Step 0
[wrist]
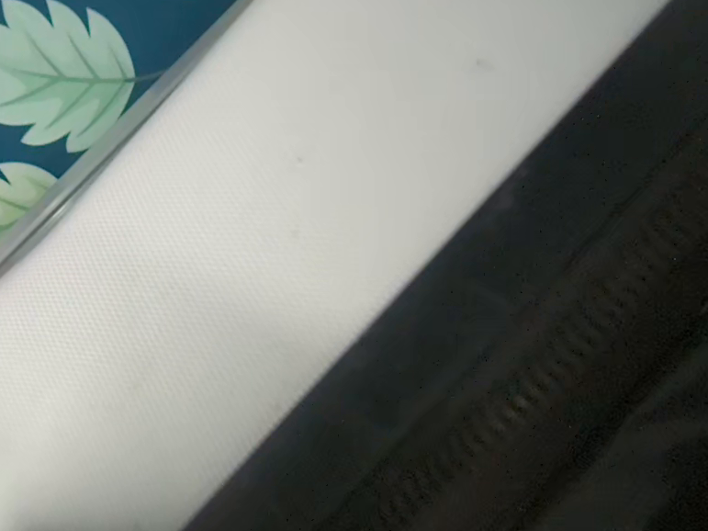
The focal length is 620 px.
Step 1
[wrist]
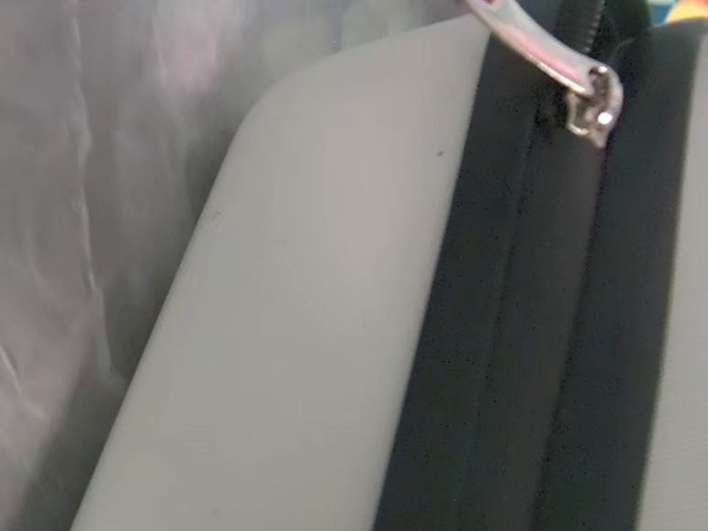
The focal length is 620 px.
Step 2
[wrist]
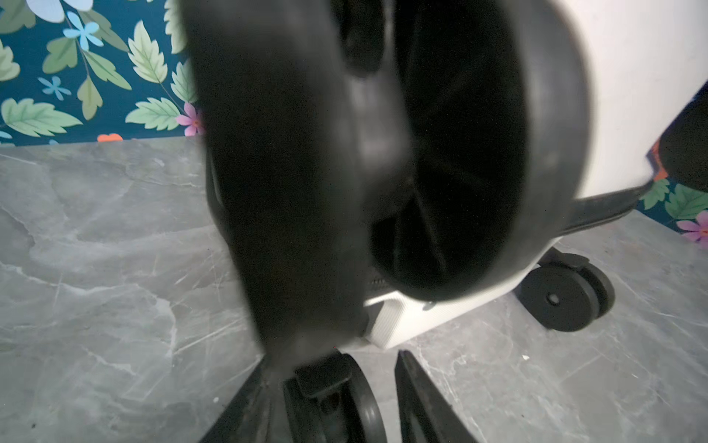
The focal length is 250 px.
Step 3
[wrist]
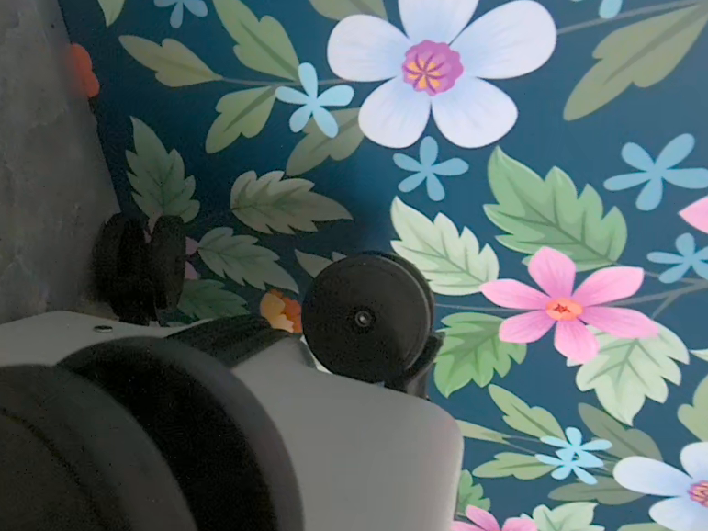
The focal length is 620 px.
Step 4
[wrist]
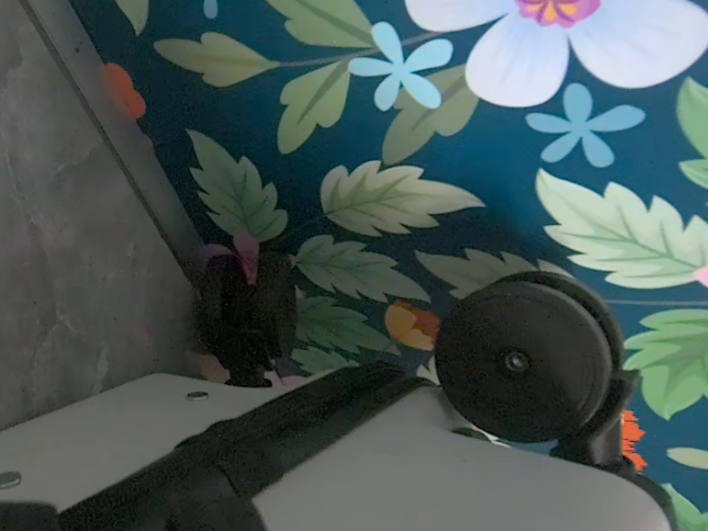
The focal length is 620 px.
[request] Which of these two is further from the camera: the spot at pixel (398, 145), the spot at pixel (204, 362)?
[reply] spot at pixel (204, 362)
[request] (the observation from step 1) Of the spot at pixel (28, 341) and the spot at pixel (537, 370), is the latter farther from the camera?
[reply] no
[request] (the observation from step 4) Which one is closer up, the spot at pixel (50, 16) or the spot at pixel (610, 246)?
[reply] spot at pixel (50, 16)
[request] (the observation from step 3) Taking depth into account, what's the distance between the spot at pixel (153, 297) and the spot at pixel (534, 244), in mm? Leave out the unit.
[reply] 209
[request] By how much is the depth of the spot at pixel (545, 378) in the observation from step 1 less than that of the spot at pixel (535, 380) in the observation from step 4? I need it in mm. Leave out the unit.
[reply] 125
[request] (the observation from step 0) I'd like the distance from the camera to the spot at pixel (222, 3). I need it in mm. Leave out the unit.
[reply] 217
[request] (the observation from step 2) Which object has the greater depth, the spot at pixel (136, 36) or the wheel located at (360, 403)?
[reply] spot at pixel (136, 36)
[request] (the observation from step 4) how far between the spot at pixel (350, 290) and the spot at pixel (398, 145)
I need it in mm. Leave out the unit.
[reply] 105
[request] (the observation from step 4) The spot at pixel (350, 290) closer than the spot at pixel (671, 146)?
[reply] no
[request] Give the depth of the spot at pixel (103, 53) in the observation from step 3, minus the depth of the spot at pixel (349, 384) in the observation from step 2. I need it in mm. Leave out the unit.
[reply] 261
